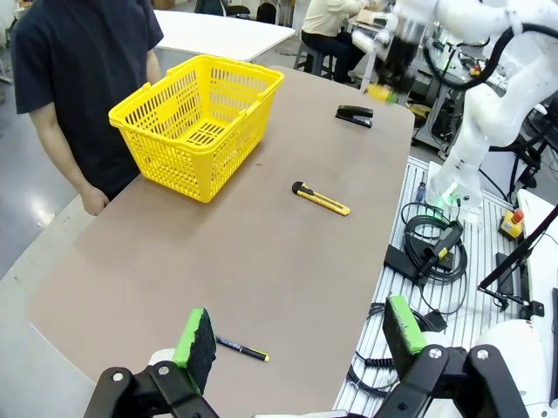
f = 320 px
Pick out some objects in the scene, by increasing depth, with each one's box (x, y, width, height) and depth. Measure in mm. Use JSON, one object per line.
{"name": "yellow utility knife", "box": [292, 181, 58, 35], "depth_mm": 723}
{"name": "white table", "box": [517, 190, 41, 197], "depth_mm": 764}
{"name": "yellow plastic basket", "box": [109, 56, 175, 147], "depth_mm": 807}
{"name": "black stapler", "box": [336, 105, 37, 23], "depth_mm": 941}
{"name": "white table", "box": [155, 10, 140, 52], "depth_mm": 1363}

